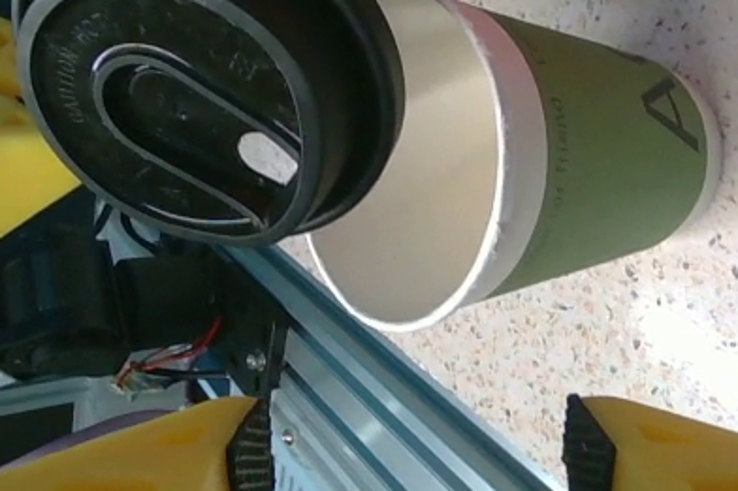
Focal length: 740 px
If someone behind the camera can't find the small paper cup located at column 593, row 158, should I say check to the left or right of the round plastic lid located at column 206, row 57?
=> Right
If the small paper cup located at column 593, row 158 were moved slightly rightward in the frame, would it get farther from the round plastic lid located at column 206, row 57 in the image?
=> Yes
